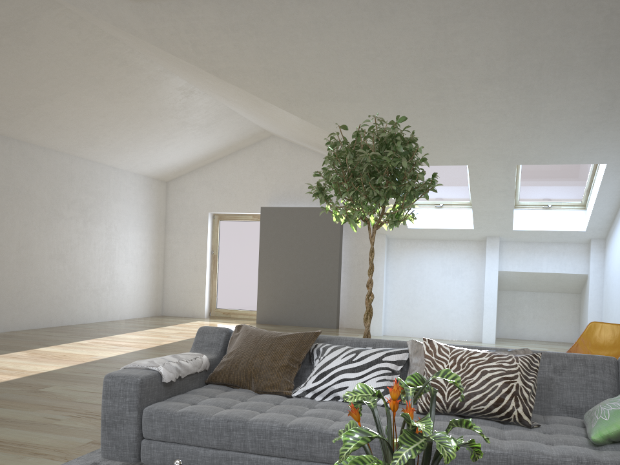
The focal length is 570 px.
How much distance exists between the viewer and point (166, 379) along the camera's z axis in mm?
2719

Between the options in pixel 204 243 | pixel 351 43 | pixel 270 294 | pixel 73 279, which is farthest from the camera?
pixel 204 243

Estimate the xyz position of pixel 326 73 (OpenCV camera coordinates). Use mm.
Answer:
(182, -1678, 6256)

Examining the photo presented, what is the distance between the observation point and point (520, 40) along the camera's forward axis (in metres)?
5.34

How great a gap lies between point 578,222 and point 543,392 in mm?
6486

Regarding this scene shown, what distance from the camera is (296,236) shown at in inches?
428

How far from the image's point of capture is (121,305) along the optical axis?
426 inches

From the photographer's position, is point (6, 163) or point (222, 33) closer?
point (222, 33)

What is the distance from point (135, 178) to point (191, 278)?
2237 millimetres

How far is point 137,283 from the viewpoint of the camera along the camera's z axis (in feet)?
37.1

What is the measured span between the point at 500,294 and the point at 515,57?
5295 millimetres

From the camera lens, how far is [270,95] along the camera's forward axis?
6761 mm

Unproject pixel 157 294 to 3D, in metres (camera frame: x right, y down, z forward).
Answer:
(-3.11, 1.28, 11.90)

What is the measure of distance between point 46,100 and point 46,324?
11.3 ft

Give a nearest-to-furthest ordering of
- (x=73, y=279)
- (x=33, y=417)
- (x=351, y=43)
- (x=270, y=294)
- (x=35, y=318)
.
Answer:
(x=33, y=417)
(x=351, y=43)
(x=35, y=318)
(x=73, y=279)
(x=270, y=294)

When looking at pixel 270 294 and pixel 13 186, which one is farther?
pixel 270 294

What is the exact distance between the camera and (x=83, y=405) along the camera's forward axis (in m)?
4.20

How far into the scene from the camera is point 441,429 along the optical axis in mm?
2300

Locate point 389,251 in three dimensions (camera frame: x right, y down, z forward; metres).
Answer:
(1.36, 0.33, 9.72)

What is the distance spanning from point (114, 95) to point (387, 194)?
6.19 metres

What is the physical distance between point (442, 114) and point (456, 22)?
134cm

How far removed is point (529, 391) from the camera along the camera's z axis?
7.97 feet

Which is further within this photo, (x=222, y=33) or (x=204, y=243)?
(x=204, y=243)
